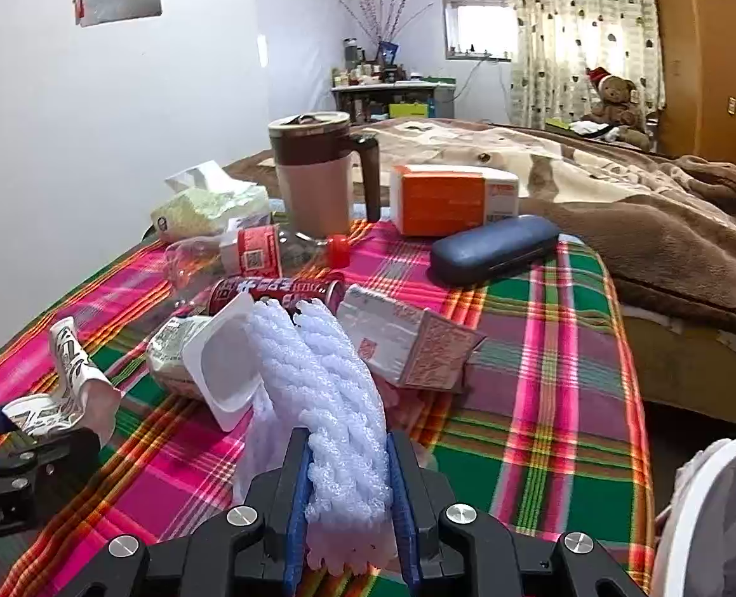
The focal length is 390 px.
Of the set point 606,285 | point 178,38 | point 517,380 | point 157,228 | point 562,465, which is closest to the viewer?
point 562,465

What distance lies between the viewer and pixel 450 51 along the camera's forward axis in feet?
7.55

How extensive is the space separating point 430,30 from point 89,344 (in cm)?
284.1

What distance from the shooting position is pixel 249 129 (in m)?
1.78

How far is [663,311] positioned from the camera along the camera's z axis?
0.47 m

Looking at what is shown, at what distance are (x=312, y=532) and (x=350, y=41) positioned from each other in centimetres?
294.1

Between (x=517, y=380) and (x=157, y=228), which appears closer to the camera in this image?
(x=517, y=380)

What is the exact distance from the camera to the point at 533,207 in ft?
1.96

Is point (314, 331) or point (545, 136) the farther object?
point (545, 136)

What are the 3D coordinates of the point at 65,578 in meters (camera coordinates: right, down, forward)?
(-0.150, 0.134, 0.110)

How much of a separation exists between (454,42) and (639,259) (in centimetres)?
248.3

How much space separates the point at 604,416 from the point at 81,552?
29.8 centimetres

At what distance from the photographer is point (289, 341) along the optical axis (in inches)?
5.47

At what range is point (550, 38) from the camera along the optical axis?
6.241 ft

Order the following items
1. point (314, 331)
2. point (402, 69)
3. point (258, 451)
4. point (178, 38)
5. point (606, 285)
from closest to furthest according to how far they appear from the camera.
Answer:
point (258, 451) → point (314, 331) → point (606, 285) → point (178, 38) → point (402, 69)

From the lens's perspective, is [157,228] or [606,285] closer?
[606,285]

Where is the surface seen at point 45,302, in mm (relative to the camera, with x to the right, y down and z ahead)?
(-1108, -25, 1015)

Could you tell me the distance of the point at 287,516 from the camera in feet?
0.24

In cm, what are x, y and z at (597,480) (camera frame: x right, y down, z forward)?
(11.8, 8.7, 15.6)

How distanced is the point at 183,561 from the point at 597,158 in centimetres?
152.9

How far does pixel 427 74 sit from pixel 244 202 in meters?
2.56

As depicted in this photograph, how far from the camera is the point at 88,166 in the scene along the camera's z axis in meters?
1.08

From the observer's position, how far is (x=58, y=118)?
0.91 m
